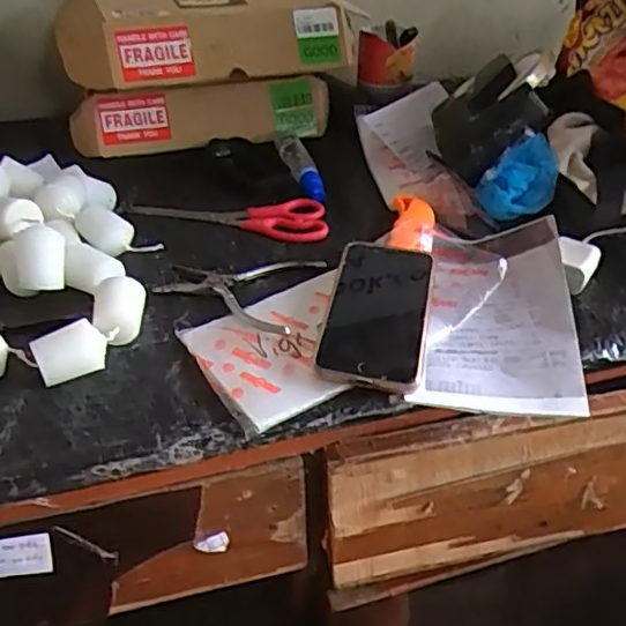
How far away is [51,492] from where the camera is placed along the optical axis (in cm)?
42.0

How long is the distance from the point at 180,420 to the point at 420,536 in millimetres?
211

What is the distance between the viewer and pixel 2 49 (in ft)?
2.866

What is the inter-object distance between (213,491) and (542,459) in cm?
24.8

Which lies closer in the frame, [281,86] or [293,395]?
[293,395]

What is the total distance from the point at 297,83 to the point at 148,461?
1.653ft

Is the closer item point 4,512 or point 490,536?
point 4,512

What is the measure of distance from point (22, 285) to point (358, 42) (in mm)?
536

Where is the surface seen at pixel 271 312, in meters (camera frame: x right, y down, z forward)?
(-0.033, 0.000, 0.530)

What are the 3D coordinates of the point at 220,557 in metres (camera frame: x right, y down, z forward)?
(-0.069, 0.180, 0.493)

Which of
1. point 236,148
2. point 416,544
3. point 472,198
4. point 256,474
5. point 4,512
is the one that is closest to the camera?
point 4,512

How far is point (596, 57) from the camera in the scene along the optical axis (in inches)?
30.51

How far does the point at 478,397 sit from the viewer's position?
468 mm

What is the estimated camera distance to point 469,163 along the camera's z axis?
0.690 metres

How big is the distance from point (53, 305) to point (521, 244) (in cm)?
40.1

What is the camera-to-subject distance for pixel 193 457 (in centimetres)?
43.8

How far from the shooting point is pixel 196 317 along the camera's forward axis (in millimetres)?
531

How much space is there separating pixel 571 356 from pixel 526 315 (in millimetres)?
54

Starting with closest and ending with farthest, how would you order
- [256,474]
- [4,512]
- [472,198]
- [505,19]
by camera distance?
[4,512], [256,474], [472,198], [505,19]

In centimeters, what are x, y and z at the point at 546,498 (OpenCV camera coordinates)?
(18.4, 14.6, 52.6)

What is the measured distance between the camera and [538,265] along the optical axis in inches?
22.12

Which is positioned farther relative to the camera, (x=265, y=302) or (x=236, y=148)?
(x=236, y=148)

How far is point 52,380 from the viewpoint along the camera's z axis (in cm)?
47.4
